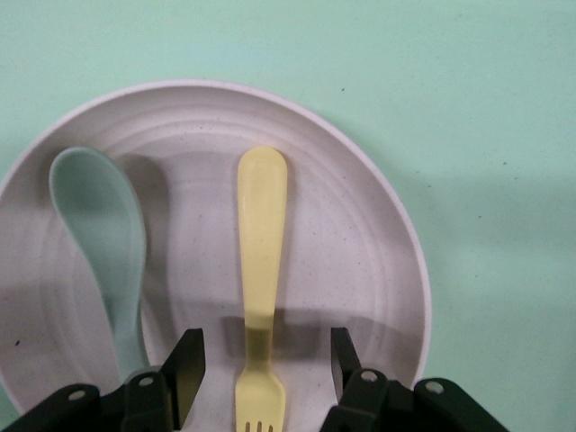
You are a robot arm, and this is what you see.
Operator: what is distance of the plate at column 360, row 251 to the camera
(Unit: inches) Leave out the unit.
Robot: 6
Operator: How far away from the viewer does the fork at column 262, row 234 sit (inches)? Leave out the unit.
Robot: 6
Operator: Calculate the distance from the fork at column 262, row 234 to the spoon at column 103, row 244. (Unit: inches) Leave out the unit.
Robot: 3
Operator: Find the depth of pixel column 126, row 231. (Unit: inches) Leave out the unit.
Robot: 6
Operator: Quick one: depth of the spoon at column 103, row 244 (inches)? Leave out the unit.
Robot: 6
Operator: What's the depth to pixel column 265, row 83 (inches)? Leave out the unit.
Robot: 6
